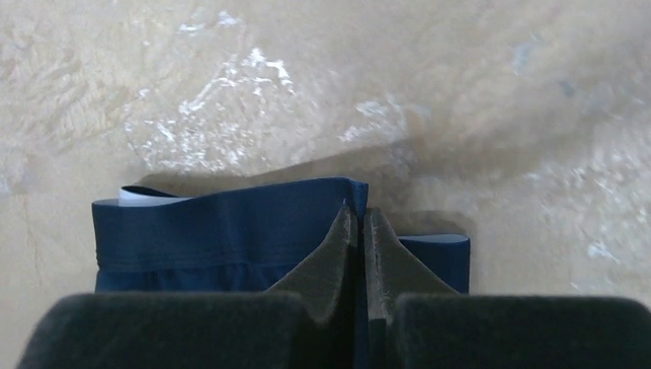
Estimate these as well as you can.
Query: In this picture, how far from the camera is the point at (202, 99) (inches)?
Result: Roughly 7.4 in from the viewpoint.
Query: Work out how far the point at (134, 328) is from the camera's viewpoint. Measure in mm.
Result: Roughly 35 mm.
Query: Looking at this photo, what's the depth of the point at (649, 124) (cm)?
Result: The point at (649, 124) sits about 13.0 cm away.
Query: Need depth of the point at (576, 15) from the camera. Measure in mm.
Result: The point at (576, 15) sits about 127 mm away.
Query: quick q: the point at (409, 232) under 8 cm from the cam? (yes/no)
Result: No
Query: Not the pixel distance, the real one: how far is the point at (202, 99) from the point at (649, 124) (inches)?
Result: I get 6.5 in.
